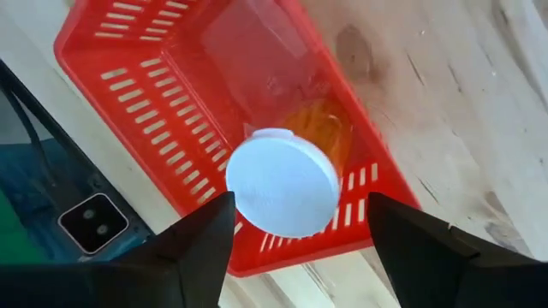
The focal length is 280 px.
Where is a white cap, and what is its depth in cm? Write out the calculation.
Location: (282, 180)
Edges: (232, 155), (333, 213)
Apparent size = √((333 − 232)² + (213 − 155)²) = 116 px
Actual size ≈ 4.4 cm
Depth = focal length × actual size / apparent size = 280 × 4.4 / 116 = 10.6 cm
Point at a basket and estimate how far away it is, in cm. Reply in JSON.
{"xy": [189, 69], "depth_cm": 17.6}
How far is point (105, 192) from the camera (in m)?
0.264
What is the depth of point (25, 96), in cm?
25.6
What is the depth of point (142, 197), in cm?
25.8
